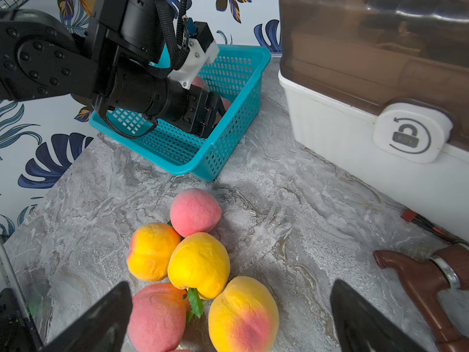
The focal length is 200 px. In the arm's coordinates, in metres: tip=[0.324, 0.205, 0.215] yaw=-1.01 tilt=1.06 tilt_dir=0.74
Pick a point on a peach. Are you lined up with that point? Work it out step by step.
Peach: at (243, 316)
Spot straight below the gripper: (278, 307)
Offset right in the picture ~ -0.034 m
Offset up in the picture ~ -0.008 m
Picture right, in the arm's axes = (cos(yaw), sin(yaw)) = (cos(-1.01), sin(-1.01)) = (0.532, -0.847)
Picture up, in the arm's axes = (-sin(yaw), cos(yaw)) = (0.847, 0.532)
Move = offset right * picture right + offset up * picture up = -0.034 * (0.532, -0.847) + (-0.008) * (0.847, 0.532) = (-0.025, 0.025) m
New position = tip + move = (0.324, 0.205) + (-0.025, 0.025) = (0.299, 0.230) m
Length of the move = sqrt((-0.025)**2 + 0.025**2) = 0.035 m
Lined up (within 0.02 m)? 0.035 >= 0.02, so no
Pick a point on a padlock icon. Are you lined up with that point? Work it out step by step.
Padlock icon: at (402, 137)
Spot straight below the gripper: (278, 307)
Offset right in the picture ~ 0.130 m
Offset up in the picture ~ 0.113 m
Picture right, in the arm's axes = (cos(yaw), sin(yaw)) = (cos(-1.01), sin(-1.01)) = (0.532, -0.847)
Picture up, in the arm's axes = (-sin(yaw), cos(yaw)) = (0.847, 0.532)
Move = offset right * picture right + offset up * picture up = 0.130 * (0.532, -0.847) + 0.113 * (0.847, 0.532) = (0.165, -0.050) m
New position = tip + move = (0.324, 0.205) + (0.165, -0.050) = (0.489, 0.155) m
Length of the move = sqrt(0.165**2 + (-0.050)**2) = 0.172 m
Lined up (within 0.02 m)? 0.172 >= 0.02, so no
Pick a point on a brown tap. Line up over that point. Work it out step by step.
Brown tap: at (458, 268)
Spot straight below the gripper: (278, 307)
Offset right in the picture ~ 0.176 m
Offset up in the picture ~ 0.031 m
Picture right, in the arm's axes = (cos(yaw), sin(yaw)) = (cos(-1.01), sin(-1.01)) = (0.532, -0.847)
Picture up, in the arm's axes = (-sin(yaw), cos(yaw)) = (0.847, 0.532)
Move = offset right * picture right + offset up * picture up = 0.176 * (0.532, -0.847) + 0.031 * (0.847, 0.532) = (0.120, -0.133) m
New position = tip + move = (0.324, 0.205) + (0.120, -0.133) = (0.444, 0.072) m
Length of the move = sqrt(0.120**2 + (-0.133)**2) = 0.179 m
Already lined up (within 0.02 m)? 0.179 >= 0.02, so no
